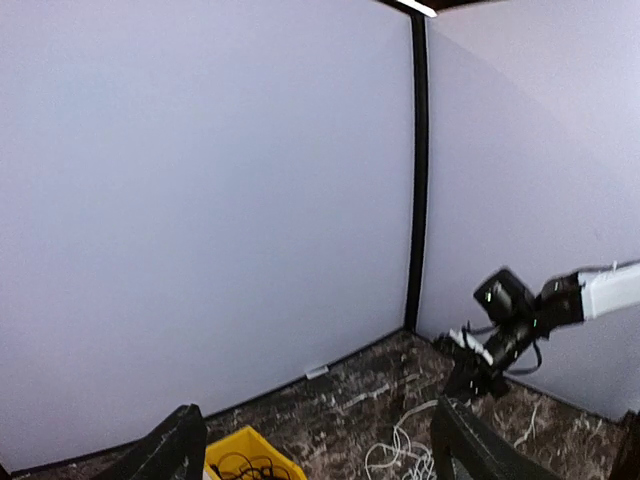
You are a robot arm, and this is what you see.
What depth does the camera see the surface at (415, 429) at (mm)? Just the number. 615
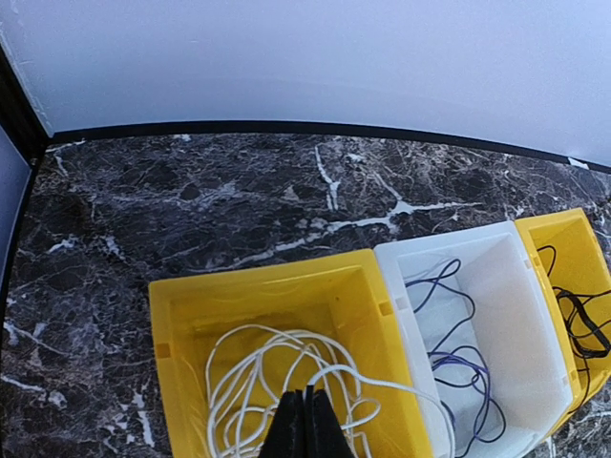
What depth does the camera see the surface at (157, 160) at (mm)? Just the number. 275
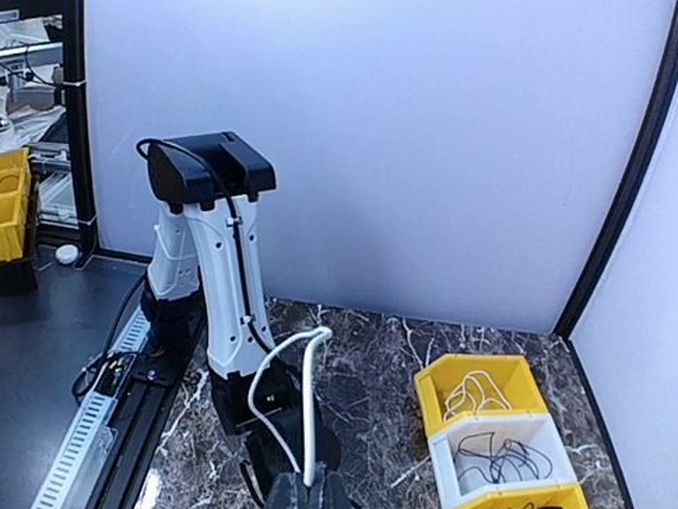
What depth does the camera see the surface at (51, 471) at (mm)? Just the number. 500
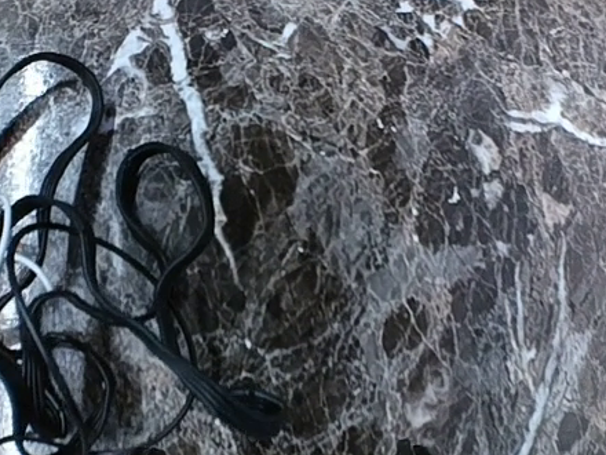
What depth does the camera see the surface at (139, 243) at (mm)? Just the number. 137
